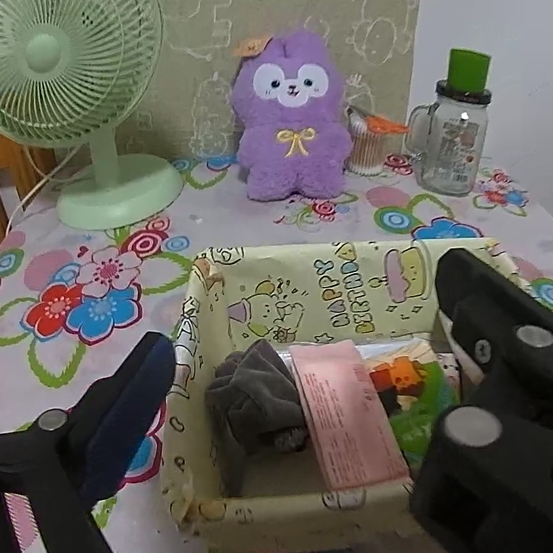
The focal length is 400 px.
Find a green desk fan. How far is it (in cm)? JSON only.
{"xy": [63, 19], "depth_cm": 25.3}
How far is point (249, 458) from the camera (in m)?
0.183
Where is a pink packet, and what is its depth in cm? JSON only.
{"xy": [353, 441], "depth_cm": 16.9}
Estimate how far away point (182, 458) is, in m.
0.126
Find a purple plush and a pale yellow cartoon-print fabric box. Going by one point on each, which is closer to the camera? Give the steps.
Purple plush: at (295, 143), depth ≈ 45.3 cm
Pale yellow cartoon-print fabric box: at (343, 291), depth ≈ 25.2 cm
Depths: 25.2 < 45.3
Closer: pale yellow cartoon-print fabric box
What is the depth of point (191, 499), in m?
0.110
